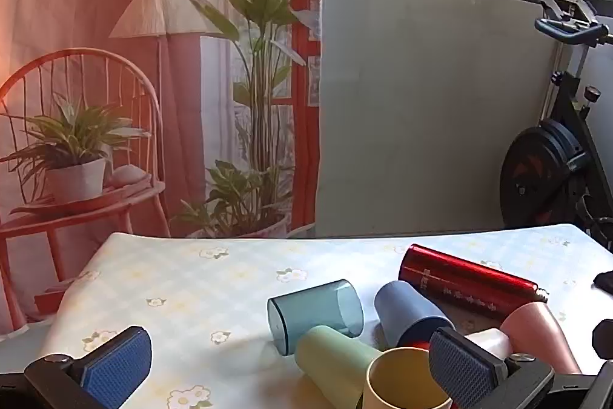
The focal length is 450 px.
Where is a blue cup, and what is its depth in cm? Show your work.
Location: (409, 317)
Edges: (381, 325), (430, 301)
Span in the image = sqrt((430 - 381)^2 + (325 - 301)^2) = 55 px
Real span ≈ 6.1 cm
Distance = focal length * real span / span in the image = 450 * 6.1 / 55 = 49.9 cm
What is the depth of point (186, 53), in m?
0.990
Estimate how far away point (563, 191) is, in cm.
127.1
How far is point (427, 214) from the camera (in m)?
1.828
